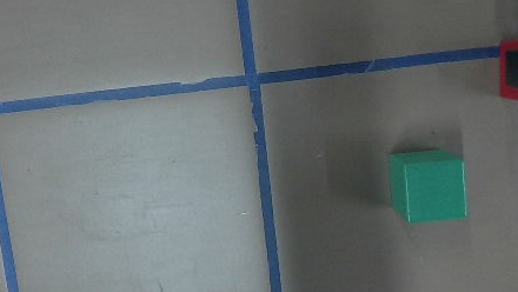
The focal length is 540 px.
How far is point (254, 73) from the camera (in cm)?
47.7
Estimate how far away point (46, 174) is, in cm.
49.0
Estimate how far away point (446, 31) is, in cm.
47.2
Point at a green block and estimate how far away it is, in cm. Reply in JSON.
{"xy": [429, 177], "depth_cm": 43.9}
